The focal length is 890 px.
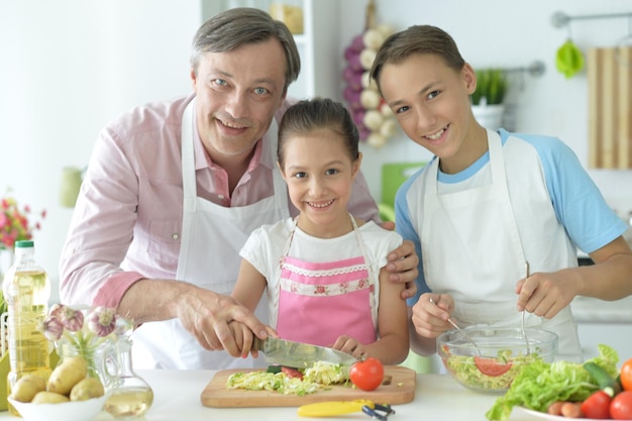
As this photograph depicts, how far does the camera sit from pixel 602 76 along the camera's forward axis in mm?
3369

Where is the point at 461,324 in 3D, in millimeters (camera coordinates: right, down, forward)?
(316, 247, 1935)

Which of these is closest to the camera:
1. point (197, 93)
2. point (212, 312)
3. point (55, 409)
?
point (55, 409)

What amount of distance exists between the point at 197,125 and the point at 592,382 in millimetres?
1159

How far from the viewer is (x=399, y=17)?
3.65 m

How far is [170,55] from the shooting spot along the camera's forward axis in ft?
10.4

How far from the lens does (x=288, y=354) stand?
1.67 meters

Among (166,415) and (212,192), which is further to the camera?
(212,192)

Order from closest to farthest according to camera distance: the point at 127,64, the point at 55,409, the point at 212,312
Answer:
the point at 55,409 → the point at 212,312 → the point at 127,64

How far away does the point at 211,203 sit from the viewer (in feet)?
7.04

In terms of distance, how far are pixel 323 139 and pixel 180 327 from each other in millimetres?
664

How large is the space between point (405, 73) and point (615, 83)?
1.74m

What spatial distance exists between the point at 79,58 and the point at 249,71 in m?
1.68

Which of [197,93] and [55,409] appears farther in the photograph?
[197,93]

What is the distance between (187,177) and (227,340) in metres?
0.60

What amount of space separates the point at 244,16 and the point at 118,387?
92 cm

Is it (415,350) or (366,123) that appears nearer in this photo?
(415,350)

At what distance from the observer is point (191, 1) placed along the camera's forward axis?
311cm

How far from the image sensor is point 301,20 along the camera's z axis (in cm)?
338

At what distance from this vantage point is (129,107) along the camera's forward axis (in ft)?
10.9

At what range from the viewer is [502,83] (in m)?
3.47

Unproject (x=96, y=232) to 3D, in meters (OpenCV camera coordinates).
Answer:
(-0.50, 0.05, 2.02)

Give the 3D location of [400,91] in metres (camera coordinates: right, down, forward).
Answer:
(0.18, -0.25, 1.91)
